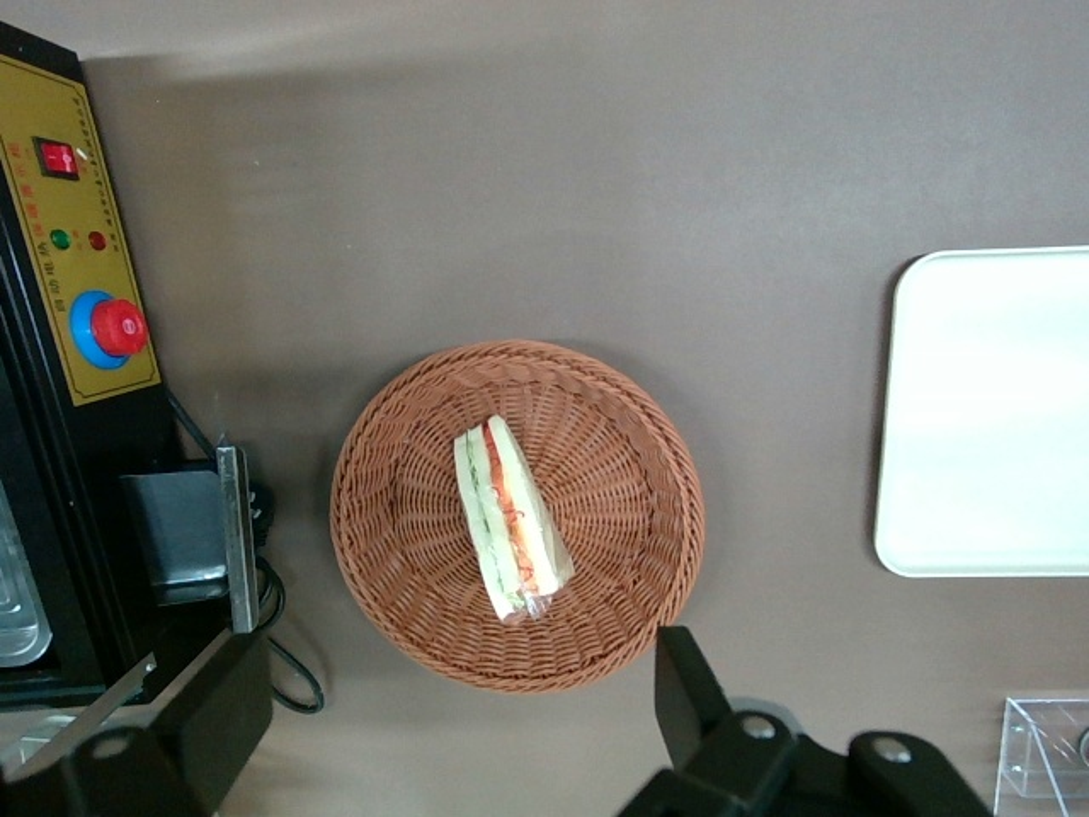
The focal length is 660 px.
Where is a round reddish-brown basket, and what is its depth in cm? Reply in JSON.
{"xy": [628, 511], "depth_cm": 54.9}
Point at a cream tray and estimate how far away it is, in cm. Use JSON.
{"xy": [997, 409], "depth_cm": 52.2}
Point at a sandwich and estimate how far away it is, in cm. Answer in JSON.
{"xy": [507, 514], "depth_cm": 47.6}
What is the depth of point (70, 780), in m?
0.09
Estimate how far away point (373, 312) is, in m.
0.54
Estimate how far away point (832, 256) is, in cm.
50.5
